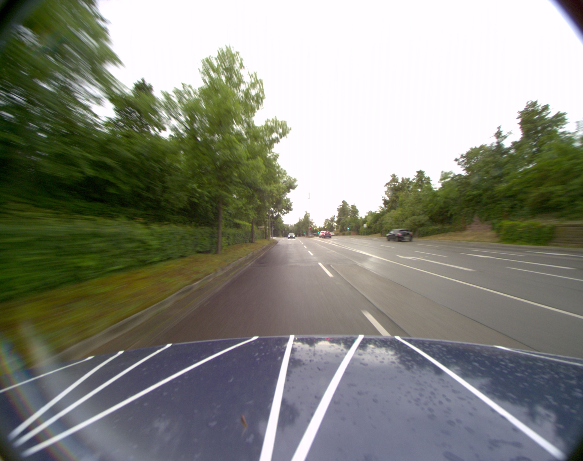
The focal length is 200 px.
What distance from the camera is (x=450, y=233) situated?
21699 millimetres

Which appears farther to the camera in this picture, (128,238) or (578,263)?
(578,263)

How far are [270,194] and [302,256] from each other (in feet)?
14.0

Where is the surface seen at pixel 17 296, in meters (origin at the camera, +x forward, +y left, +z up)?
(2.98, 4.01, -0.93)

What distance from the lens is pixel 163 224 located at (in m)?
12.6

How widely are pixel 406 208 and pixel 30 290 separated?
39.1m

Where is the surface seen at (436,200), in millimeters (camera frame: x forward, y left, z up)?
(25931, -18185, 4083)

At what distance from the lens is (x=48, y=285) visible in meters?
3.39

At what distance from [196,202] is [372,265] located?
12849 millimetres

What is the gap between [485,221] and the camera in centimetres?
1887

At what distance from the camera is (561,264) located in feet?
24.8

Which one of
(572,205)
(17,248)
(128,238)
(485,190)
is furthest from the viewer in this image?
(485,190)

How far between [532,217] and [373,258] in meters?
13.9

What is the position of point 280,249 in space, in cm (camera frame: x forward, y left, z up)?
(1830, 112, -154)

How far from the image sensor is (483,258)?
9.33 m

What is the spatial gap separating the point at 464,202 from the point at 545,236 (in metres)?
9.81

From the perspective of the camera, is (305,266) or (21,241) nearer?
(21,241)

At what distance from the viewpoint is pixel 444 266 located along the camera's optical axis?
7.92 m

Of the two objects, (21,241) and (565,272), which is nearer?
(21,241)

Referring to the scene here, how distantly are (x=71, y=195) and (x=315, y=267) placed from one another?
10880mm

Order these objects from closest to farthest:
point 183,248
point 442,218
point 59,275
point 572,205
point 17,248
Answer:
point 17,248 < point 59,275 < point 183,248 < point 572,205 < point 442,218

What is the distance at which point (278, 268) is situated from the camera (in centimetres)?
937

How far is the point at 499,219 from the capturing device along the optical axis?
17.7m
